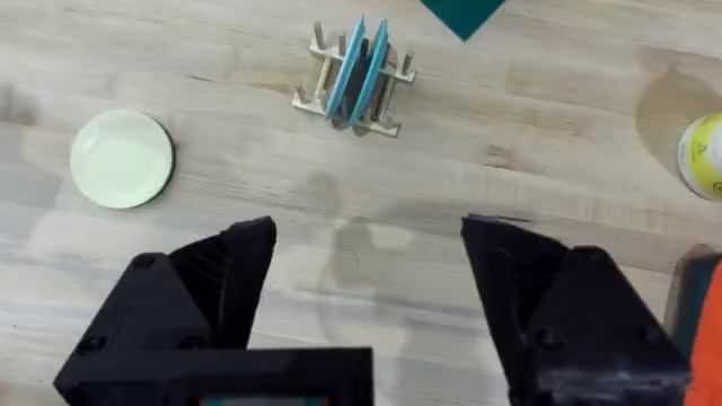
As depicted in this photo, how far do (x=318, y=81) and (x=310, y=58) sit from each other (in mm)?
31

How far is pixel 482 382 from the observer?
477 mm

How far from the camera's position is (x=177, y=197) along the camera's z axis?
481 millimetres

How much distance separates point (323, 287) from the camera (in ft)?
1.572

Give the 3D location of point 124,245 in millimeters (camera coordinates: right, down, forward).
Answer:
(-278, 56, 476)

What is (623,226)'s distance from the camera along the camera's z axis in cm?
49.3

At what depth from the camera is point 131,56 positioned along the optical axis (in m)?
0.490

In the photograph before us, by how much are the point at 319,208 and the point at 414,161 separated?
4.92 inches

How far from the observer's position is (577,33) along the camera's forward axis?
507 mm

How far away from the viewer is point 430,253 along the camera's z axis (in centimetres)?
48.5

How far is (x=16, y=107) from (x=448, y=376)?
23.37 inches

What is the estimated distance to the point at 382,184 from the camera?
0.488m

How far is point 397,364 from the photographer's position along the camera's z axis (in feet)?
1.561

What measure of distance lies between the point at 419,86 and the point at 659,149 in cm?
30.2

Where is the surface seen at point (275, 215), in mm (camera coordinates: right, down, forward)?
(-105, 22, 483)

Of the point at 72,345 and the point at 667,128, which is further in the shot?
the point at 667,128

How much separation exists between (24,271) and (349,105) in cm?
41.7

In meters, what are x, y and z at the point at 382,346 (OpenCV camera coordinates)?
(0.020, 0.173, 0.477)

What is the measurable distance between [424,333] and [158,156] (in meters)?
0.372
